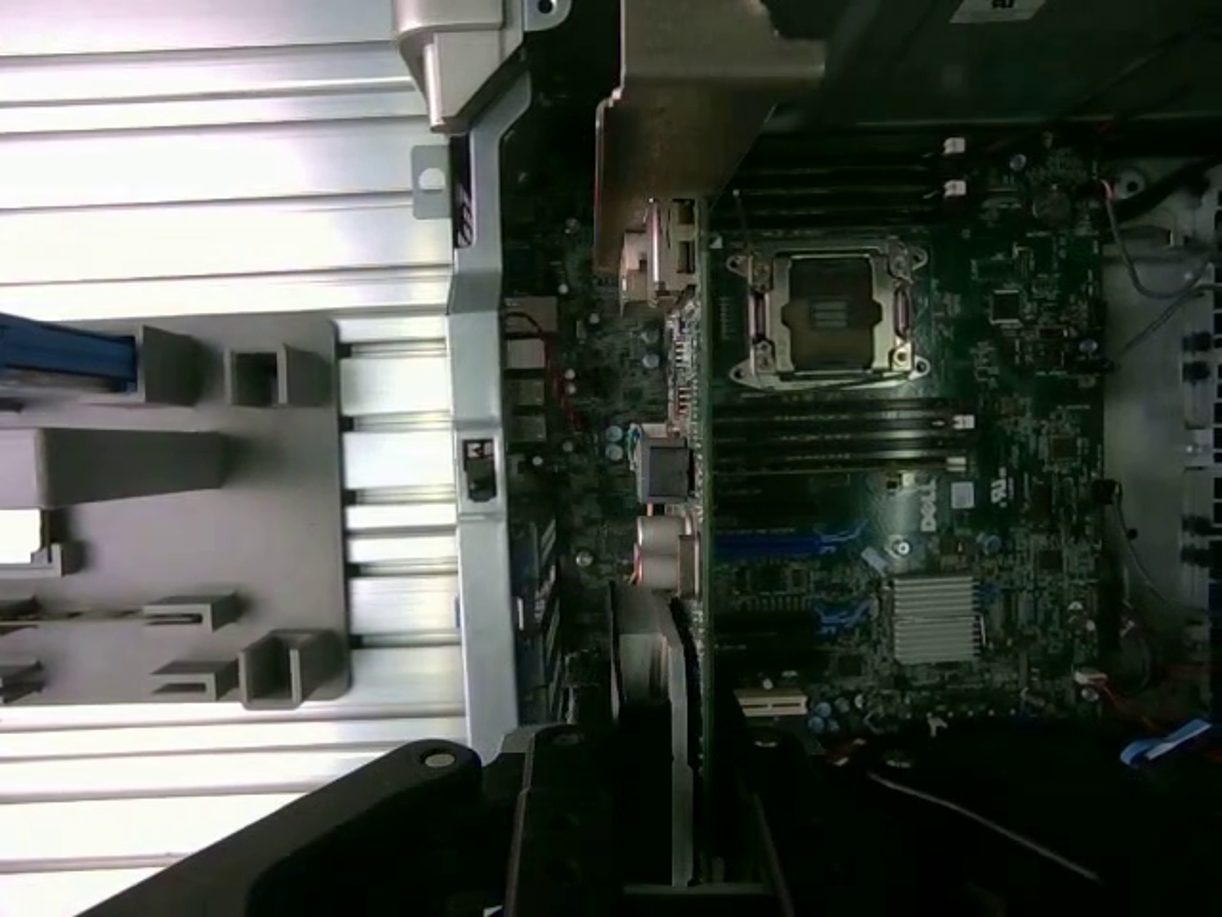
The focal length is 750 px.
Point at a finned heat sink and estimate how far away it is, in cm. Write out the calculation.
Pixel: (936, 616)
Endpoints: (931, 576), (936, 664)
Apparent size = √((936 − 931)² + (664 − 576)²) = 88 px
Actual size ≈ 4.5 cm
Distance = focal length × actual size ÷ apparent size = 750 × 4.5 ÷ 88 = 38.4 cm
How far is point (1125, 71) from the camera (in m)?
0.322
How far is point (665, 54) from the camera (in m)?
0.091
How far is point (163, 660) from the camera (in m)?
0.404
